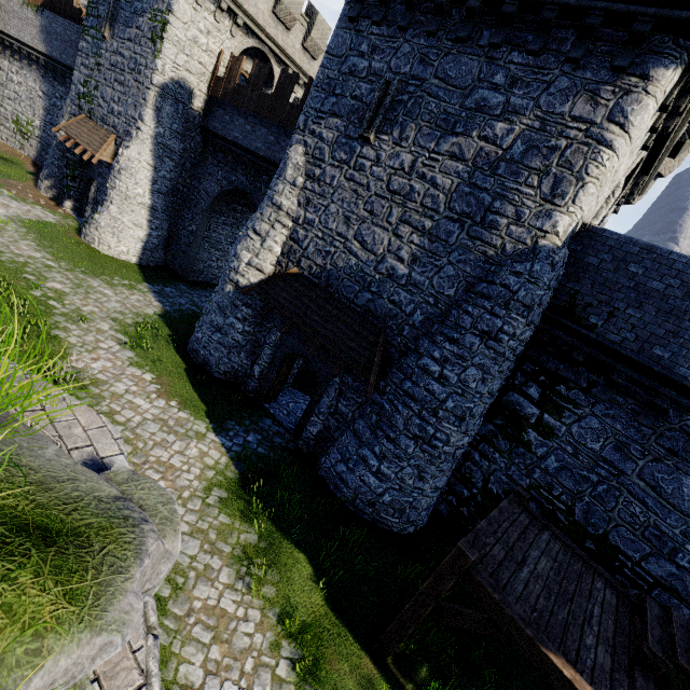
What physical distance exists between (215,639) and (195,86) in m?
23.3

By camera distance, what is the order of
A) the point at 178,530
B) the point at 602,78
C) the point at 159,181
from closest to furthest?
1. the point at 178,530
2. the point at 602,78
3. the point at 159,181

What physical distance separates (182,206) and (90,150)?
5046 millimetres

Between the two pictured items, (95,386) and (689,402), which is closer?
(689,402)

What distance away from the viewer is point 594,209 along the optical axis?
384 inches

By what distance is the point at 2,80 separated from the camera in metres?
26.8

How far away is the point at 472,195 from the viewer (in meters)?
9.37

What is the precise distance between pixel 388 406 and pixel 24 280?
1479 centimetres

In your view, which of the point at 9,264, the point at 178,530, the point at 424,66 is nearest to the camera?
the point at 178,530

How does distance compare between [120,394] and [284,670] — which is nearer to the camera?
[284,670]

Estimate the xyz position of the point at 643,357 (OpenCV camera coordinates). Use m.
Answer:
(7.26, 0.30, 8.40)

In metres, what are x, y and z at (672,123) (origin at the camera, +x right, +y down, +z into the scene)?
(8.81, -5.97, 9.29)

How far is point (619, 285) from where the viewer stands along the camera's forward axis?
8.79 meters

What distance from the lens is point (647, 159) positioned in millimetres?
11656

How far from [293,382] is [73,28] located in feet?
94.6

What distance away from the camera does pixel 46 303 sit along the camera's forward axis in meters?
12.8

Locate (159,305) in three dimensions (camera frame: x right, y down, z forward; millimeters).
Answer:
(-9088, -1923, 16859)

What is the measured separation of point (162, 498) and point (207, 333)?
1231cm

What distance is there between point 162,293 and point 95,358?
297 inches

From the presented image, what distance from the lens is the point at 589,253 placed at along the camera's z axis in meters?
9.24

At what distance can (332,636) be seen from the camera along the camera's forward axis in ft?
23.1

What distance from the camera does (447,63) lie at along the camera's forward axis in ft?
31.6

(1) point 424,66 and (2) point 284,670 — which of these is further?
(1) point 424,66
